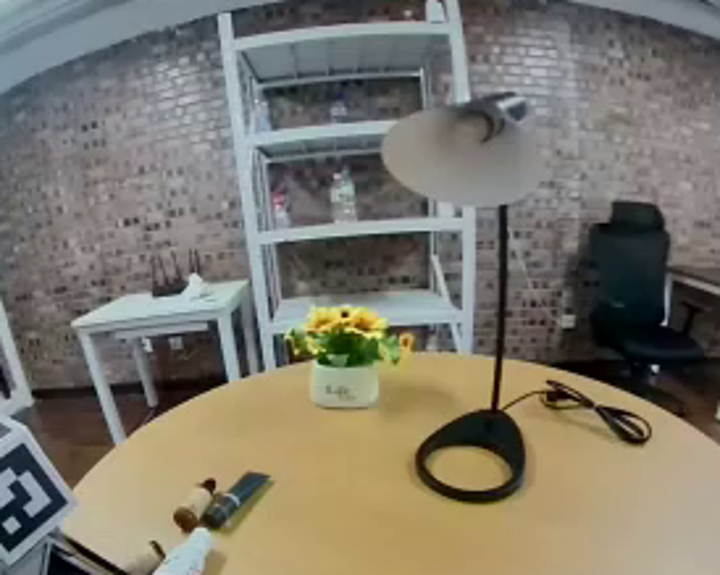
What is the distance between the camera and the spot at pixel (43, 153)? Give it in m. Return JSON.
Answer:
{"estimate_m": 2.25}
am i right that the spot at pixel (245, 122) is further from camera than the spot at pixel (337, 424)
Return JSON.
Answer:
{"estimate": true}
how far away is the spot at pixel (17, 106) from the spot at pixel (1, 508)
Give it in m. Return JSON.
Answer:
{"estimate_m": 3.32}
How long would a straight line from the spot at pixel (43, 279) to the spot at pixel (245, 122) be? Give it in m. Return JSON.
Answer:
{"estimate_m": 1.95}
